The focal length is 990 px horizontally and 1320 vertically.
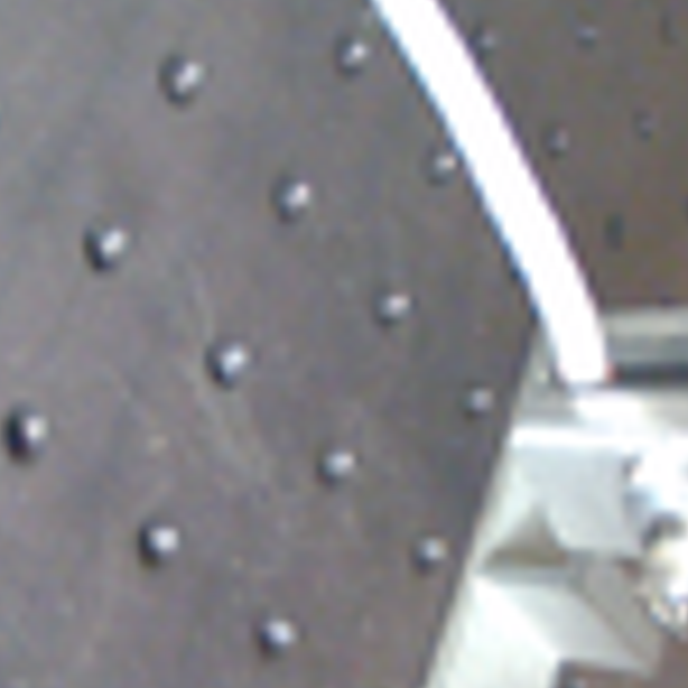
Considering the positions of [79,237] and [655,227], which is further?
[655,227]

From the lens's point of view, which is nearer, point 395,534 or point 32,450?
point 32,450

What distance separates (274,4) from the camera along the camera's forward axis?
6.87 inches

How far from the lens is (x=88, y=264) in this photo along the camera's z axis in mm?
153

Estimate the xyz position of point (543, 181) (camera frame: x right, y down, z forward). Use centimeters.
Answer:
(4.4, -2.7, 21.4)

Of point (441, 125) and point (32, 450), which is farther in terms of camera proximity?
point (441, 125)

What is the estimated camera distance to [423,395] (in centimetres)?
19.0

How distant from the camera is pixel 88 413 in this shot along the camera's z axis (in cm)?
15.0

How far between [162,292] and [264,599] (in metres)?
0.043

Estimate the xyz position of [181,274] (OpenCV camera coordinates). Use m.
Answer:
(-0.027, -0.009, 0.161)

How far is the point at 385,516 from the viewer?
18.3 cm

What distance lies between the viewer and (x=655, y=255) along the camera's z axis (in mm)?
237

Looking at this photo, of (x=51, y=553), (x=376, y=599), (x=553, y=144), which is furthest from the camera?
(x=553, y=144)

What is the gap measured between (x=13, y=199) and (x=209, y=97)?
37 millimetres

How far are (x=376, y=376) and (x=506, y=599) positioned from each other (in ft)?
0.148

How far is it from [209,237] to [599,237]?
10.1 centimetres

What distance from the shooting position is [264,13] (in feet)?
0.569

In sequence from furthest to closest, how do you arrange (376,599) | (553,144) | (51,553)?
1. (553,144)
2. (376,599)
3. (51,553)

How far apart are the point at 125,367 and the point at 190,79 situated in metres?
0.040

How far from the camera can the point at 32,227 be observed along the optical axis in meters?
0.146

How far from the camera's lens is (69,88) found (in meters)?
0.151

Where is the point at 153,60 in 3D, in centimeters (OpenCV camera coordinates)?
(-3.1, -3.5, 16.0)
